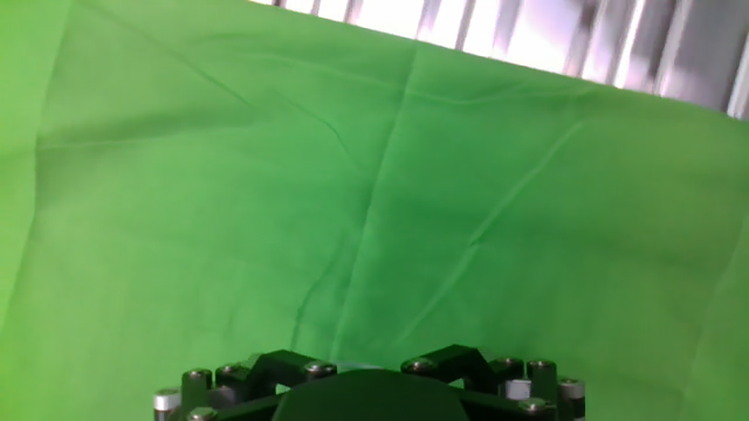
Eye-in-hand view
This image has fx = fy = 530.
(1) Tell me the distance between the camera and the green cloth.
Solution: 0.284 meters
